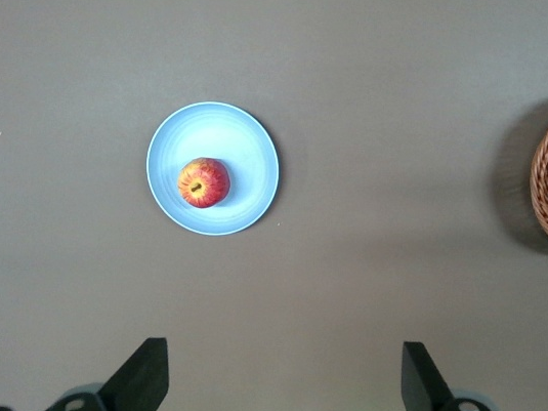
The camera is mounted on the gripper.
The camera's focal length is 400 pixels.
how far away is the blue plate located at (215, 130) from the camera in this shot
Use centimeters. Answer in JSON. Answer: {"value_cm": 60.3}
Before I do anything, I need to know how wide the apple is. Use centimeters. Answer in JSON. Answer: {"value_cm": 7.4}
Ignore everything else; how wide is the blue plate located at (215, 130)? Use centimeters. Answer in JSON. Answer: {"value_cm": 19.7}
